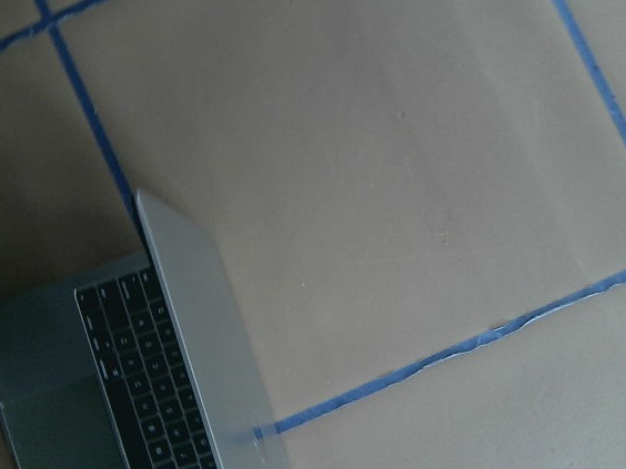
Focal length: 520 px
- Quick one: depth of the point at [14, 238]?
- About 43.4 cm.
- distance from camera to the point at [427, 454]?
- About 41.8 cm.
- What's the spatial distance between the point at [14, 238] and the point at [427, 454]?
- About 39.0 cm.
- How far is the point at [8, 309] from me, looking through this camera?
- About 42.6 cm.
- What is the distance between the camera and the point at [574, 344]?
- About 42.2 cm.
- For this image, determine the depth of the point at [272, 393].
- About 42.3 cm.
